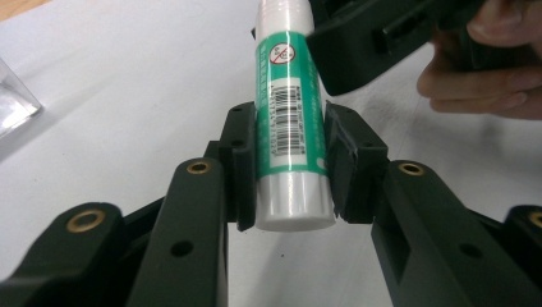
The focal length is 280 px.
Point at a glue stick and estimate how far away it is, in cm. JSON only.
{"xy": [294, 209], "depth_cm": 8.1}
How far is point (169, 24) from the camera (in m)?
0.286
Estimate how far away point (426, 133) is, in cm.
21.4
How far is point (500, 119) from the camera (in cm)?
22.7
